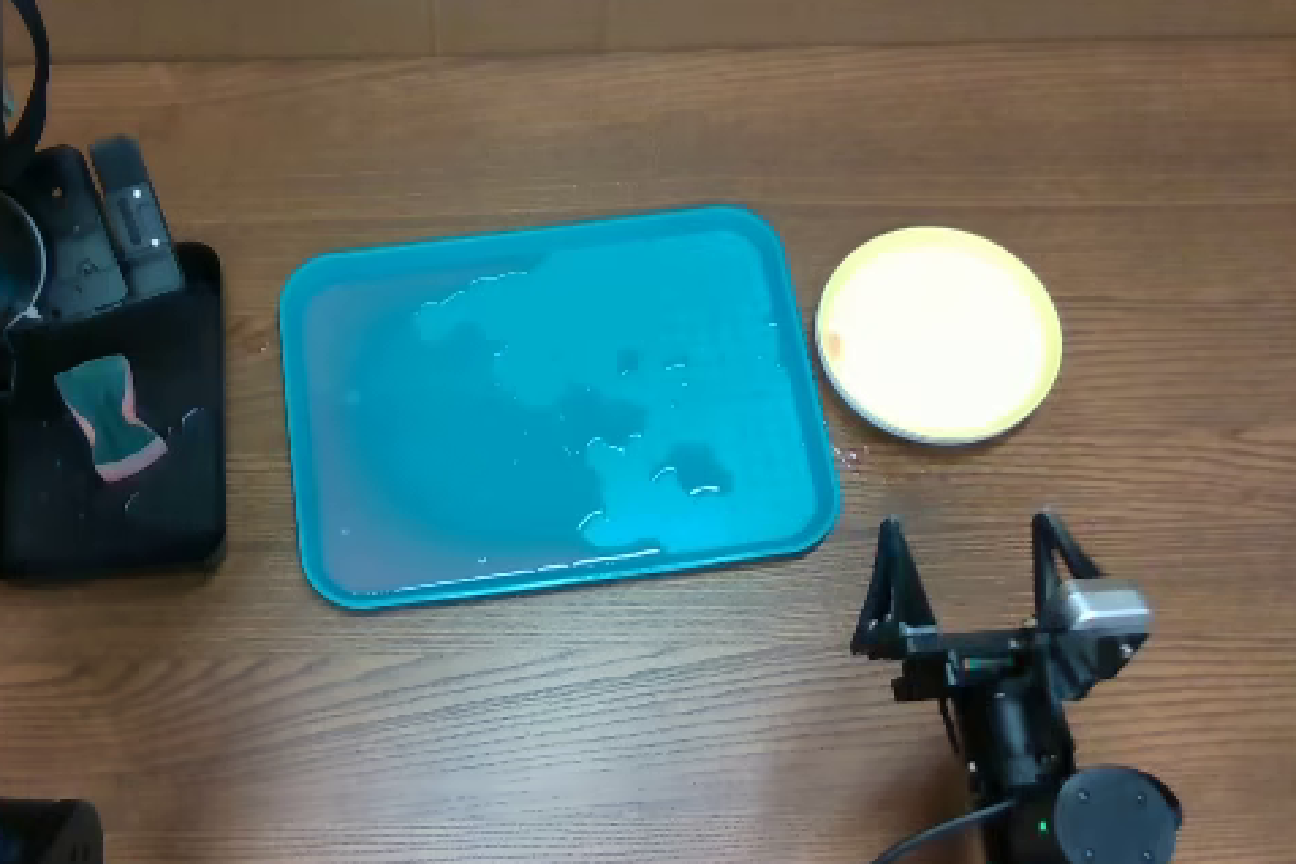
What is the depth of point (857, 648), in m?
0.71
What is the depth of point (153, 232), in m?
0.53
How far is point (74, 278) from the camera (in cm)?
50.7
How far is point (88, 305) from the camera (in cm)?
50.9
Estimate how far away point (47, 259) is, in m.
0.49
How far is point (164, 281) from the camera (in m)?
0.53
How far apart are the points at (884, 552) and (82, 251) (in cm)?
46.5
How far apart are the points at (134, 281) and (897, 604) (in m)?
0.43
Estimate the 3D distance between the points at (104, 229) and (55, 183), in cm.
2.6
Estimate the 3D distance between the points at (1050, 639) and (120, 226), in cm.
55.6
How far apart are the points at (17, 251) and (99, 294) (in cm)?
6.3
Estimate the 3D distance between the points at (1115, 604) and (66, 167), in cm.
57.8
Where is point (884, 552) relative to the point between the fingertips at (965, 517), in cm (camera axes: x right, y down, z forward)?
-5.0, 2.0, -0.8
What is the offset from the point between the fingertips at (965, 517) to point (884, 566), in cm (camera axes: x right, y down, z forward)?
-5.0, 2.8, -0.8
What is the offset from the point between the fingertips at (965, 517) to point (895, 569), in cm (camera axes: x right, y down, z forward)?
-5.2, 2.8, -3.1
